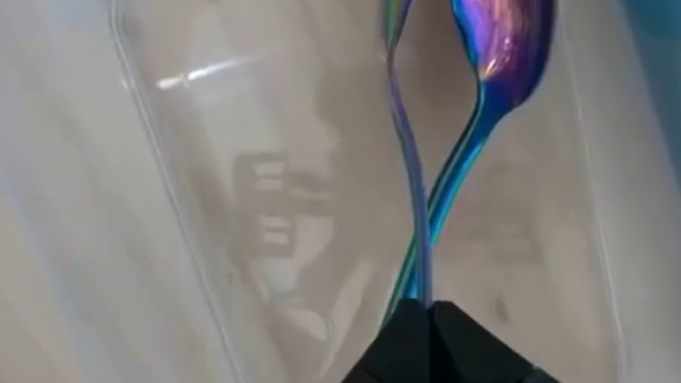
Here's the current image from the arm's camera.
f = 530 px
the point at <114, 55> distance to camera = 15cm
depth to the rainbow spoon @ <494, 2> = 13cm
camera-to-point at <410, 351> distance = 8cm
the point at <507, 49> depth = 13cm
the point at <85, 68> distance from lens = 16cm
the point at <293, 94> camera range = 15cm
